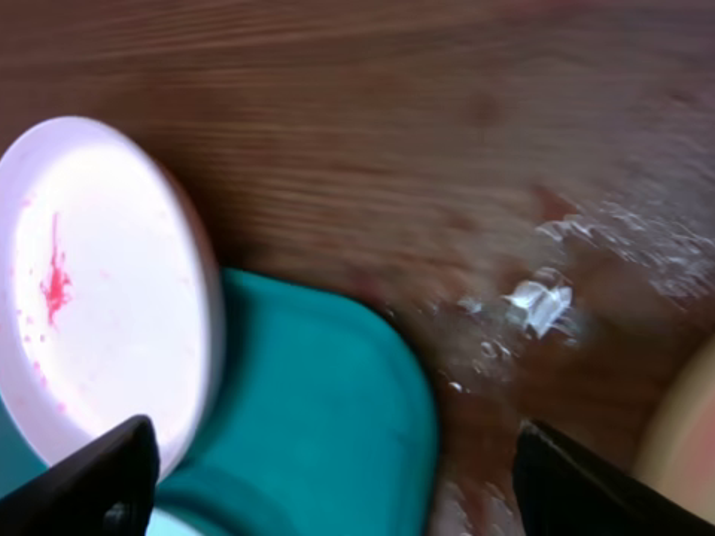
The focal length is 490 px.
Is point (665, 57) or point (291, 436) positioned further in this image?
point (291, 436)

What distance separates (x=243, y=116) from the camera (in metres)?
0.233

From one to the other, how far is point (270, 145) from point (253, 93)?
29 millimetres

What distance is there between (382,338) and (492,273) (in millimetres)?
48

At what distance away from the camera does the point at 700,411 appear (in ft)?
0.505

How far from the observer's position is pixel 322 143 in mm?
214

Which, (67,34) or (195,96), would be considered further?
(67,34)

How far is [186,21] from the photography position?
0.251m

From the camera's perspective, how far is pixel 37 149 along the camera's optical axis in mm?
244

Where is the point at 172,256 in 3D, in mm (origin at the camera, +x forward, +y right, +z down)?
(230, -90, -5)

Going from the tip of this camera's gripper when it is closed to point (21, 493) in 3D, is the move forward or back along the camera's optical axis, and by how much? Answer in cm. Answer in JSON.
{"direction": "back", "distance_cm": 3.4}

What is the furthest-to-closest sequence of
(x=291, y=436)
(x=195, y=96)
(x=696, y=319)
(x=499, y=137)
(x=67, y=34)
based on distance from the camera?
(x=67, y=34) → (x=195, y=96) → (x=291, y=436) → (x=499, y=137) → (x=696, y=319)

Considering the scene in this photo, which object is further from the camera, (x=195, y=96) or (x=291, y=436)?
(x=195, y=96)

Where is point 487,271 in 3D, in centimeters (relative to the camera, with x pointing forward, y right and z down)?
(18.2, 4.8, 0.1)

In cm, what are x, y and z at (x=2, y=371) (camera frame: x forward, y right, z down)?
(28.2, -21.7, 6.3)

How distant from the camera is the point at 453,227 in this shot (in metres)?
0.188

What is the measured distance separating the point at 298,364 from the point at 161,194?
0.097 m

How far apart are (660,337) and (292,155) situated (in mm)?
159

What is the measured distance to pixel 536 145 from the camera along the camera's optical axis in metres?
0.176

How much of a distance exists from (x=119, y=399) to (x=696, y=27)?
0.966 ft

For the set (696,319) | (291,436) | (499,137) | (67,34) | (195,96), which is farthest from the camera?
(67,34)

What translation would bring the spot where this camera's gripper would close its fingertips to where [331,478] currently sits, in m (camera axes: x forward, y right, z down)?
(0.109, -0.006, 0.055)

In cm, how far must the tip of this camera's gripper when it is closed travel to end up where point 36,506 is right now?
5.1

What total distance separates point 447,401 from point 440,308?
0.116ft

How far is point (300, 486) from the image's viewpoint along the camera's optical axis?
21.0cm

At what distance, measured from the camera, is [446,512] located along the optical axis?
7.33 inches

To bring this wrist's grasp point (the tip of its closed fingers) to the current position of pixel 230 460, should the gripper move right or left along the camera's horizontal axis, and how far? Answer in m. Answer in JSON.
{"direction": "left", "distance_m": 0.056}
